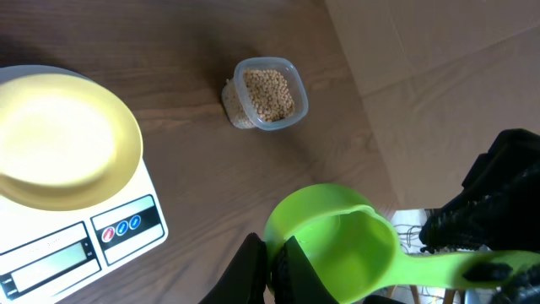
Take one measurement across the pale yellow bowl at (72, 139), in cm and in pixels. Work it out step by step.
Physical size ~ 11.6 cm
Opposite edges: (71, 76), (71, 209)
Apparent size = 209 - 76 = 133 px
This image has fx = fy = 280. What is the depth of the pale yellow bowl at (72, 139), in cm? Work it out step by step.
Depth = focal length * physical size / apparent size = 280 * 11.6 / 133 = 24.4 cm
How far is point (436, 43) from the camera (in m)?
0.726
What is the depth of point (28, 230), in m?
0.242
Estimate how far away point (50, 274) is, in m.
0.249
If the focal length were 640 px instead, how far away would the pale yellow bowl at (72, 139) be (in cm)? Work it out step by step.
Depth = focal length * physical size / apparent size = 640 * 11.6 / 133 = 55.8 cm
